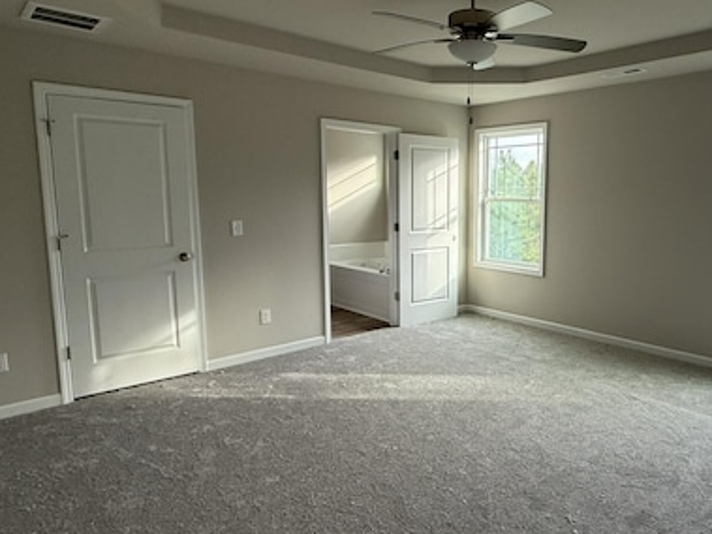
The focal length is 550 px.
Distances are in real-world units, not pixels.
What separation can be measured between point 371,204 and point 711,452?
544 cm

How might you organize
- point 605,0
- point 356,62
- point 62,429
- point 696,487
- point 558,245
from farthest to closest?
1. point 558,245
2. point 356,62
3. point 62,429
4. point 605,0
5. point 696,487

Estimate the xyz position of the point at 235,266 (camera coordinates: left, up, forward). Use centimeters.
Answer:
(93, 1, 463)

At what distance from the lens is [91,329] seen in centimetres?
407

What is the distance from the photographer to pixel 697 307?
4082 millimetres

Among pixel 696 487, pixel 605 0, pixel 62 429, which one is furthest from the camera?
pixel 62 429

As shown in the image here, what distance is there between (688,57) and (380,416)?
3287 millimetres

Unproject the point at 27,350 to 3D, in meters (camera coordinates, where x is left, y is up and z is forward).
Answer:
(2.02, -0.52, 3.87)

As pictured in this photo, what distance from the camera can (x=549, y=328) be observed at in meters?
5.34

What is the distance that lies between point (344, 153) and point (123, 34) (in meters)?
3.82

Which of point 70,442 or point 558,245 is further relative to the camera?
point 558,245

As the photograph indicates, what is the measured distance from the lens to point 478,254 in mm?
6076

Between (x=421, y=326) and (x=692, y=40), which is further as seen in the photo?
(x=421, y=326)

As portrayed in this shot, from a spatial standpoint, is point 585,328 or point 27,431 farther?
point 585,328

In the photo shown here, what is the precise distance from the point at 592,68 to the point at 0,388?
473 cm

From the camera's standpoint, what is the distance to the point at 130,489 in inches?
112

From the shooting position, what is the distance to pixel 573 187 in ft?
16.3

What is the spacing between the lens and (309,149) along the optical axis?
15.9ft

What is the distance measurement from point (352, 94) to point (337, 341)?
2.29m

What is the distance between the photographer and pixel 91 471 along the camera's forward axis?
3.06 meters

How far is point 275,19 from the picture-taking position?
366 cm

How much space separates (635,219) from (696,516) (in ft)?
9.43

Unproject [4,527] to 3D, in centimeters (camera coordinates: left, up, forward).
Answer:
(145, -109, 262)
